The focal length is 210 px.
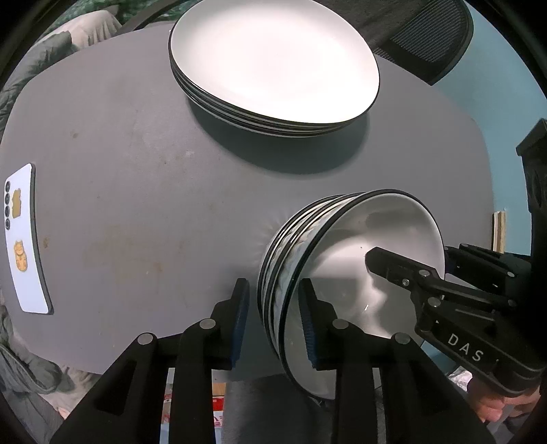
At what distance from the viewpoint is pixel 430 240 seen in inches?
4.52

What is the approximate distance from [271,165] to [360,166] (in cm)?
8.5

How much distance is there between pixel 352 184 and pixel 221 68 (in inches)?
5.77

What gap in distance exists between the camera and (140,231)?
0.133m

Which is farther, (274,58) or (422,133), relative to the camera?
(422,133)

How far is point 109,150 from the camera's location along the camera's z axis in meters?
0.121

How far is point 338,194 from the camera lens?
17.1 cm

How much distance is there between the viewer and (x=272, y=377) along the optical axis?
0.164 metres

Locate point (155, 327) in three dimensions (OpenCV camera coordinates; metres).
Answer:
(-0.095, 0.078, 0.138)

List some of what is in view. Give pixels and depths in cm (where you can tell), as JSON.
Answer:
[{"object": "bowls", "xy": [345, 273]}, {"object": "plates", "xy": [274, 65], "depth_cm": 13.2}]

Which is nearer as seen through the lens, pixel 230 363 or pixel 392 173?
pixel 230 363

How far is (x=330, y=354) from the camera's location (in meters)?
0.062

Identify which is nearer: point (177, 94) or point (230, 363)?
point (230, 363)

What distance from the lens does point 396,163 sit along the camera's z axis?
18.8cm

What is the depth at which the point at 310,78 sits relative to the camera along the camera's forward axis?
0.136m

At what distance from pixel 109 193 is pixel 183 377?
144 millimetres

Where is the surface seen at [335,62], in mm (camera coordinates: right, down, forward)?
(52, -140, 128)

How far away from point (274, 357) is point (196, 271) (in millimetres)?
104
